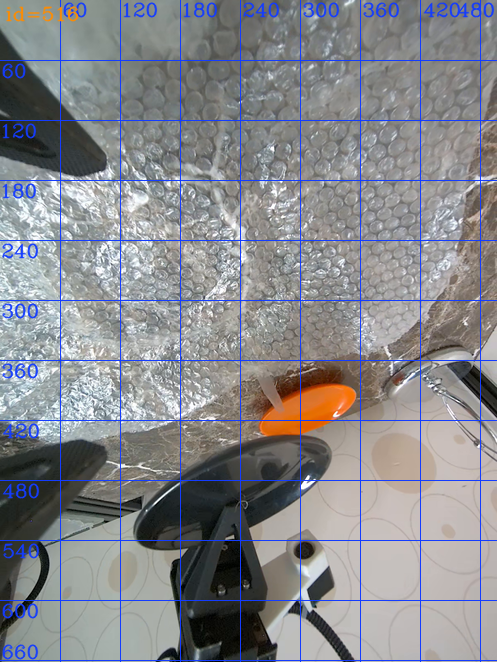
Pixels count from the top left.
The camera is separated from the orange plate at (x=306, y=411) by forty-six centimetres.
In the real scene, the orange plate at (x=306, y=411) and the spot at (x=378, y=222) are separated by thirty-two centimetres, point to point.
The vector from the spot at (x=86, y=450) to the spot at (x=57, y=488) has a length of two centimetres.
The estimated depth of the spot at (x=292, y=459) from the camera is twenty-four centimetres.
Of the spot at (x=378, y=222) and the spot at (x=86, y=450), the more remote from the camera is the spot at (x=378, y=222).
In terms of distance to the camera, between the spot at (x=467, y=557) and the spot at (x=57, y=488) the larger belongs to the spot at (x=467, y=557).
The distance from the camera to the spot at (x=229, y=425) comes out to forty-five centimetres.
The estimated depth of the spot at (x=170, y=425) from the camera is forty centimetres.
